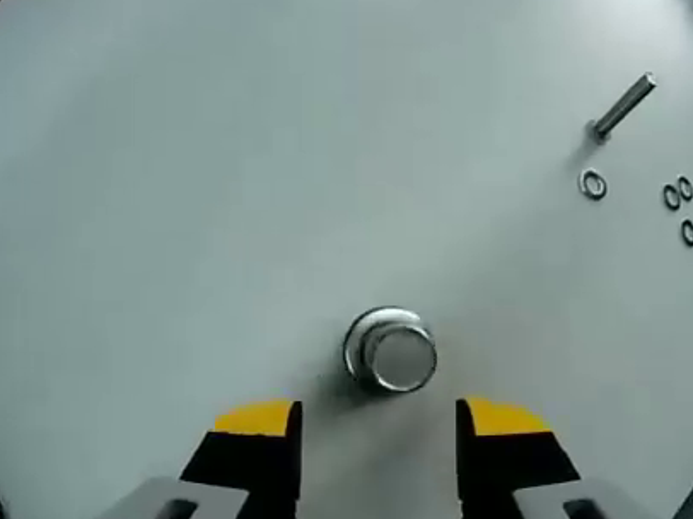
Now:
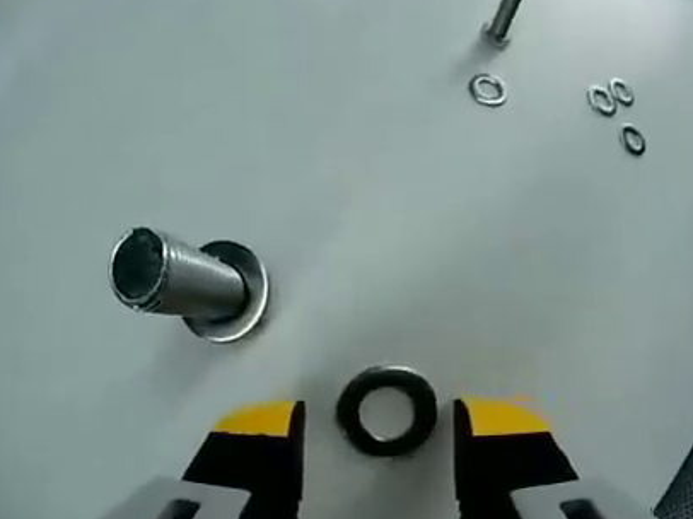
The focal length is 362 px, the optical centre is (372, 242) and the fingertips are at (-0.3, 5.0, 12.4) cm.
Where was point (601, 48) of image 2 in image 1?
[670, 138]
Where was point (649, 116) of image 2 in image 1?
out of view
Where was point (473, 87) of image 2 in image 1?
[580, 183]
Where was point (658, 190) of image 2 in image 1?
out of view
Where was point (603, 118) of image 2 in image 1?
[669, 211]
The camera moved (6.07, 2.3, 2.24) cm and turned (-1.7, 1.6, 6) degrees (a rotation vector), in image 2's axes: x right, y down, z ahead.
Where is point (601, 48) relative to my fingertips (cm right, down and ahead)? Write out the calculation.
Match in image 1: (670, 138)
Lens distortion: too large to triangulate
Depth ≈ 17.6 cm
Right of the camera ≈ 14.9 cm
Down from the camera ≈ -12.7 cm
Offset = (right, down, depth) - fingertips = (14.9, -12.7, 17.6) - (-0.3, 5.0, 12.4) = (15.2, -17.7, 5.2) cm
Between the fingers? no
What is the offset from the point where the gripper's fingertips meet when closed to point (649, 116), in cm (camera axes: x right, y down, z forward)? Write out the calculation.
Match in image 1: out of view, so can't triangulate
Depth ≈ 16.4 cm
Right of the camera ≈ 17.0 cm
Down from the camera ≈ -7.7 cm
Offset = (right, down, depth) - fingertips = (17.0, -7.7, 16.4) - (-0.3, 5.0, 12.4) = (17.3, -12.7, 4.0) cm
Between the fingers? no
